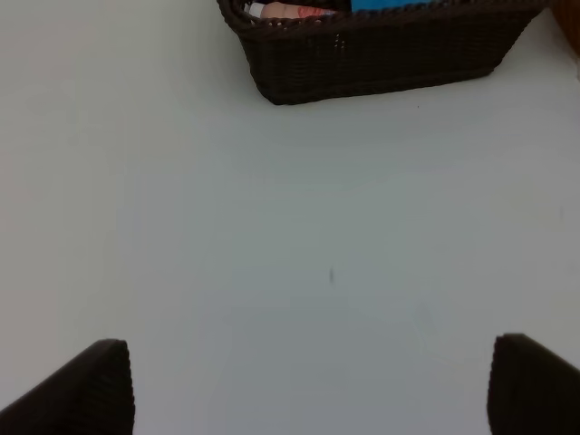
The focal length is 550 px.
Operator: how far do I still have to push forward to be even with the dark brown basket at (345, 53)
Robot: around 269 mm
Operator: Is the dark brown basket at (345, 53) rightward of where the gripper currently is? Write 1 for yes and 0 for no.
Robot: 1
